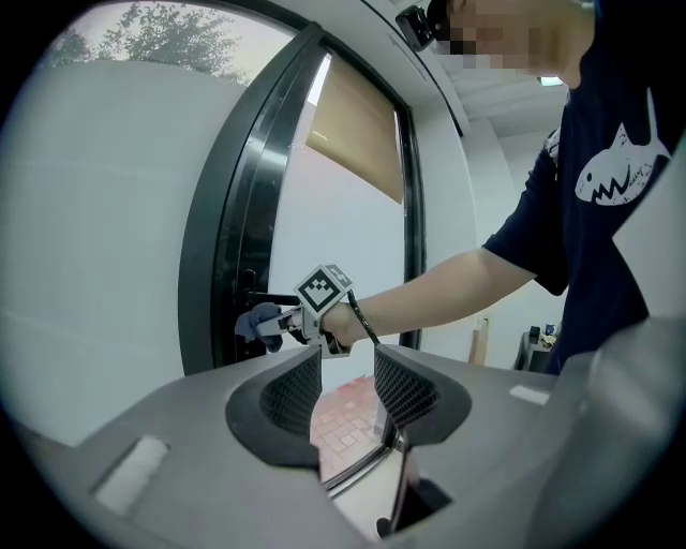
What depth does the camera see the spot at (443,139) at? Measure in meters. 0.731 m
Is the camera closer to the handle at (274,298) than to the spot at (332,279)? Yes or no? No
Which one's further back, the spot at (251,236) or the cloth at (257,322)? The spot at (251,236)
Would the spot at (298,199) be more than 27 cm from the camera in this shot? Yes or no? Yes
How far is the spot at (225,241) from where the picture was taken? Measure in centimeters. 27.6 cm
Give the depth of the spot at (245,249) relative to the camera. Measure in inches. 13.0 in
